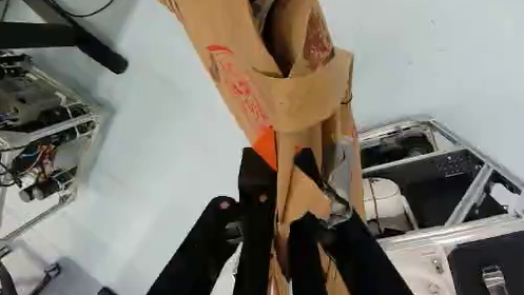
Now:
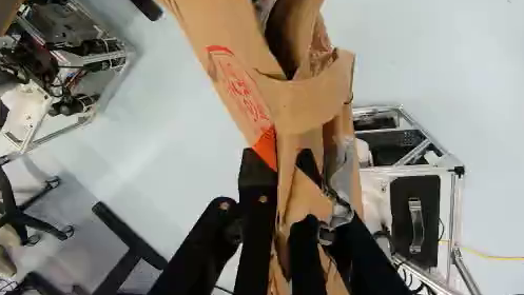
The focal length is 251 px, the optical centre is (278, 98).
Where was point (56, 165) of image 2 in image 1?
[53, 251]
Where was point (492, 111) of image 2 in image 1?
out of view
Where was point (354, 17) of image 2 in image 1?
[346, 20]
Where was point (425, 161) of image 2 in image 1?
[495, 204]
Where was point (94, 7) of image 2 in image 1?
[58, 73]
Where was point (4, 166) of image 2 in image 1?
[3, 259]
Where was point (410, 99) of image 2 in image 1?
[442, 108]
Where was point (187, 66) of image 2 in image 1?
[166, 117]
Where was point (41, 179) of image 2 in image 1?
[42, 268]
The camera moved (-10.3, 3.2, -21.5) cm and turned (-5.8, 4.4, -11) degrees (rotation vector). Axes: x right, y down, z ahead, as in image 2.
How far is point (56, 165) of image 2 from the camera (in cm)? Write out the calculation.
Match in image 1: (53, 251)
Lens distortion: too large to triangulate
Depth ~ 153.5 cm
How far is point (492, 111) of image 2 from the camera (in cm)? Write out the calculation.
Match in image 1: out of view, so can't triangulate
Depth ~ 110.1 cm
